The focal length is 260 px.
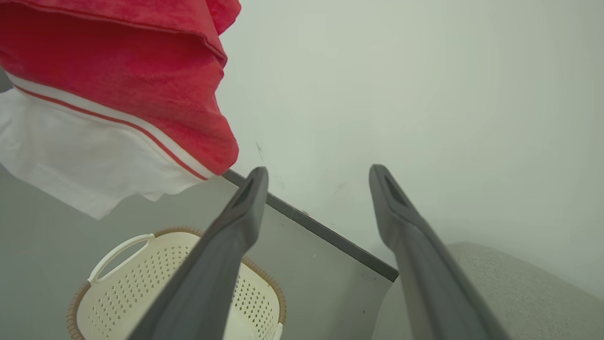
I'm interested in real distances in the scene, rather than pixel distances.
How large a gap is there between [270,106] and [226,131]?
45.1cm

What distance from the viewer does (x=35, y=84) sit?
15.3cm

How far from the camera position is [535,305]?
299 millimetres

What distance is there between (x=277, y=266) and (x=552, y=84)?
0.640 m

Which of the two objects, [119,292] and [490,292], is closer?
[490,292]

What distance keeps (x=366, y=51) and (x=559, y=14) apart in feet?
0.902

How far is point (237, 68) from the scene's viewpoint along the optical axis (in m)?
0.636

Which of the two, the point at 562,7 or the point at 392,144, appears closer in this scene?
the point at 562,7

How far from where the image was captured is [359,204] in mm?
630

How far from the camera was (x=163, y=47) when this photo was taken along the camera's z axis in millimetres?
160

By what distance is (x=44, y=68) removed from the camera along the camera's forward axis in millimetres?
148

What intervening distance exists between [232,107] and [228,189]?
0.261 m

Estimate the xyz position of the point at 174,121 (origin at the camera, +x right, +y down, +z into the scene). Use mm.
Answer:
(-94, -36, 189)

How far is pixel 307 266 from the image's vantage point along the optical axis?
26.52 inches

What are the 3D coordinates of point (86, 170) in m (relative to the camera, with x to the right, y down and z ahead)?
(-0.172, 0.000, 0.202)

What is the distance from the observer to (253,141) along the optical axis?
718 mm

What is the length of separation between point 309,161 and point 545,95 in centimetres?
45.6

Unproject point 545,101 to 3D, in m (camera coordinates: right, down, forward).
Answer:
(0.370, -0.103, 0.370)

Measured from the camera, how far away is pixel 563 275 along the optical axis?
458mm

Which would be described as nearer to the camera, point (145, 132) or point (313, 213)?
point (145, 132)

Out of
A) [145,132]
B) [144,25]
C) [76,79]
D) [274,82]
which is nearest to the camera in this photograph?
[144,25]

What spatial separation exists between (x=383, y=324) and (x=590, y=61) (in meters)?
0.493

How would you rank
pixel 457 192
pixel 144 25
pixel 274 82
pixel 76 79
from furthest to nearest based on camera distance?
pixel 274 82, pixel 457 192, pixel 76 79, pixel 144 25
